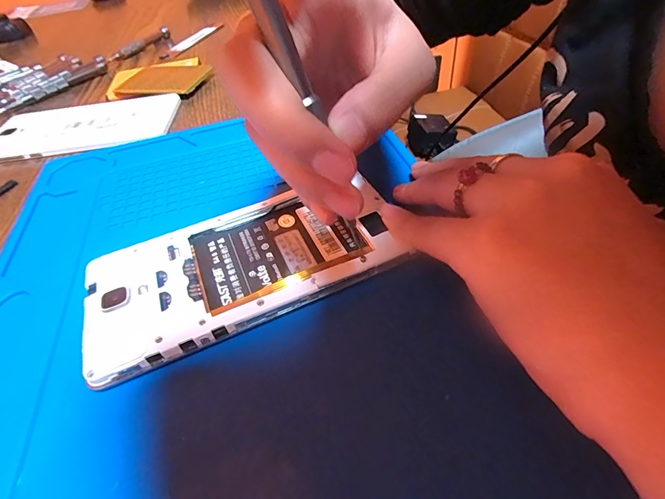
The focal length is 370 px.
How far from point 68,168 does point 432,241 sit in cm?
25.4

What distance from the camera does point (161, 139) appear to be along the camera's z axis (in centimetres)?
27.4

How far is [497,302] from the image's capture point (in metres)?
0.105

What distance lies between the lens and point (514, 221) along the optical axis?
108mm

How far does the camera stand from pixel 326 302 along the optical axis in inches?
6.00

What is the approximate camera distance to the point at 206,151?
25.3 centimetres

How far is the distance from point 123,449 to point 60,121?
28.8 cm

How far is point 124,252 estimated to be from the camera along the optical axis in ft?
0.581

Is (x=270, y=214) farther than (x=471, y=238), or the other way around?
(x=270, y=214)

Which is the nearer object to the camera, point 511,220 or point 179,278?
point 511,220

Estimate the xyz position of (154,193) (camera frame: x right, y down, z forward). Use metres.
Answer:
(-0.108, -0.033, 0.228)

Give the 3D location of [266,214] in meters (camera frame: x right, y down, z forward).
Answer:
(-0.034, -0.017, 0.191)

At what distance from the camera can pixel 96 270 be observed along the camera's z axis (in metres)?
0.170

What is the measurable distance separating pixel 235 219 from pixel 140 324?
6.8 centimetres

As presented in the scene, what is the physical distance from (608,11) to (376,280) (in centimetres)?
17.9

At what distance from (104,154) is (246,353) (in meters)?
0.207

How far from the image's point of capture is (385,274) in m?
0.157

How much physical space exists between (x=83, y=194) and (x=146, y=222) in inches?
2.32

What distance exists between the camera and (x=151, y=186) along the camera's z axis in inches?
9.16

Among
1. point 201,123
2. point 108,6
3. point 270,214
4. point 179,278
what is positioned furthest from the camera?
point 108,6

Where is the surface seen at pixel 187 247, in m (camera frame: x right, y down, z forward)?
(-0.069, 0.000, 0.177)

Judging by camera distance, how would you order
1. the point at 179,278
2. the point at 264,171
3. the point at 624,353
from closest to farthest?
the point at 624,353, the point at 179,278, the point at 264,171

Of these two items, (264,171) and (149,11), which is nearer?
(264,171)
